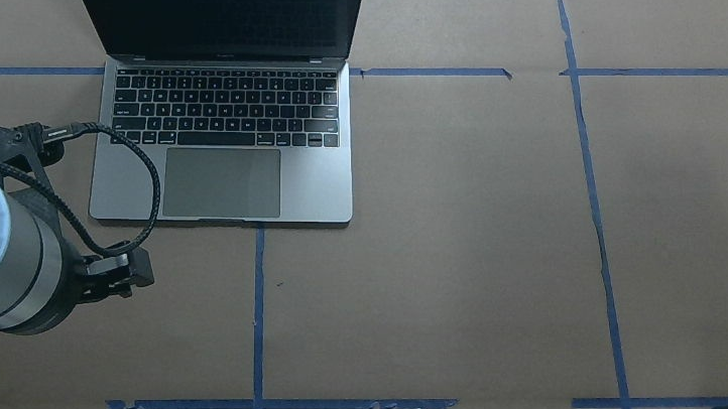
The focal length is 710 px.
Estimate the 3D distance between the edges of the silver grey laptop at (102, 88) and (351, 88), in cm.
31.3
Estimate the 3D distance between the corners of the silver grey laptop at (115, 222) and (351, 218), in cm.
27.6
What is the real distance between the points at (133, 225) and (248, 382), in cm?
22.3
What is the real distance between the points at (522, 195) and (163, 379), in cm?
46.6
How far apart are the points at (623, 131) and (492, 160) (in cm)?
16.9
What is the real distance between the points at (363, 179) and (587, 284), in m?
0.280
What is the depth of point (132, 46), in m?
0.896
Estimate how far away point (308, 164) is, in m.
0.845
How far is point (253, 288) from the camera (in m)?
0.798
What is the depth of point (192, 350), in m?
0.778
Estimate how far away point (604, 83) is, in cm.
89.5
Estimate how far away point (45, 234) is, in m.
0.419
